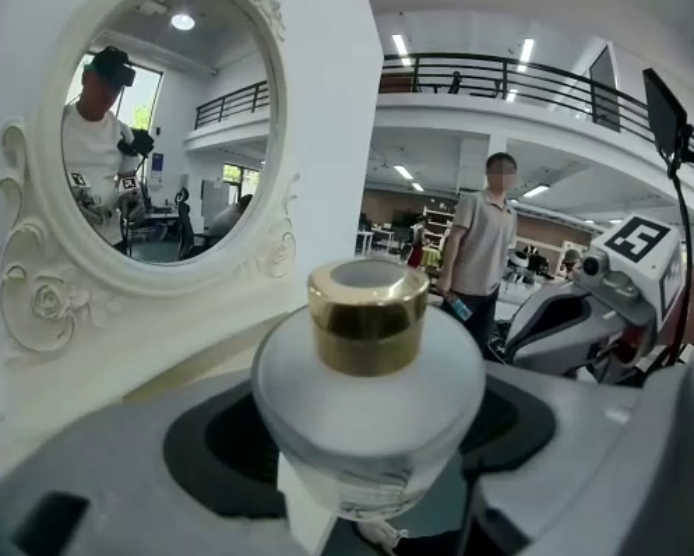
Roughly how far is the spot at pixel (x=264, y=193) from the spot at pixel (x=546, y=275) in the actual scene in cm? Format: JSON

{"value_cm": 340.1}

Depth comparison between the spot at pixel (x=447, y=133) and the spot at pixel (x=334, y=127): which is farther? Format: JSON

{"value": "spot at pixel (x=447, y=133)"}

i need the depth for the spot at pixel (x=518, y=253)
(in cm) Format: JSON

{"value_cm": 242.6}

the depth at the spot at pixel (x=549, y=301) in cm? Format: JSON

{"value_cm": 16.4}

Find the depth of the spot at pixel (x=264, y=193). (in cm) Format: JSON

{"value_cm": 50.7}

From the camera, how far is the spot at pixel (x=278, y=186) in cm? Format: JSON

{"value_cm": 52.1}

